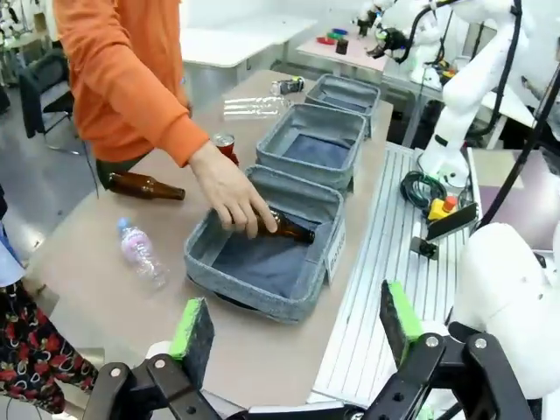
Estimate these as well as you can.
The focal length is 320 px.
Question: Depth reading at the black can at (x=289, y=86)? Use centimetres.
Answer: 112.0 centimeters.

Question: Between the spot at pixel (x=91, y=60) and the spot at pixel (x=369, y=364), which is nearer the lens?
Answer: The spot at pixel (x=91, y=60).

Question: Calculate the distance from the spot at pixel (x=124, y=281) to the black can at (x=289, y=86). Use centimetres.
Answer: 89.9 centimeters.

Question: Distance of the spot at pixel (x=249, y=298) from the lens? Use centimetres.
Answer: 49.5 centimeters.

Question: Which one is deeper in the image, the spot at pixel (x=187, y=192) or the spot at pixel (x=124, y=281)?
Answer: The spot at pixel (x=187, y=192).

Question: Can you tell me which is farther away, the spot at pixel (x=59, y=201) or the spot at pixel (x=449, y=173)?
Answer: The spot at pixel (x=59, y=201).

